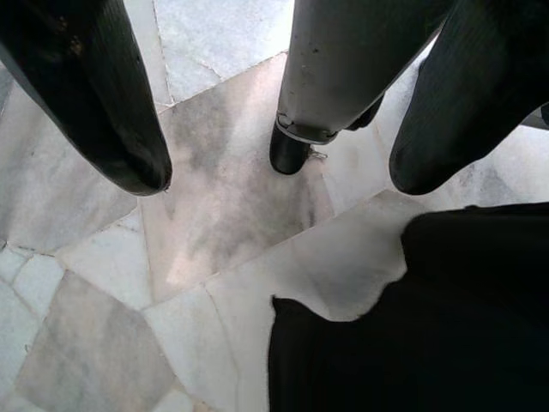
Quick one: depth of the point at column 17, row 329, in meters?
0.613
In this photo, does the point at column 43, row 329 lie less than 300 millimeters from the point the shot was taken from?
no
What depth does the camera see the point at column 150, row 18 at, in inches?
23.1
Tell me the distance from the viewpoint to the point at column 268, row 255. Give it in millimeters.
616
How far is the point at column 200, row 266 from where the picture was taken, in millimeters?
615
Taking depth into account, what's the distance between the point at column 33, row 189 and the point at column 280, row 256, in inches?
17.8
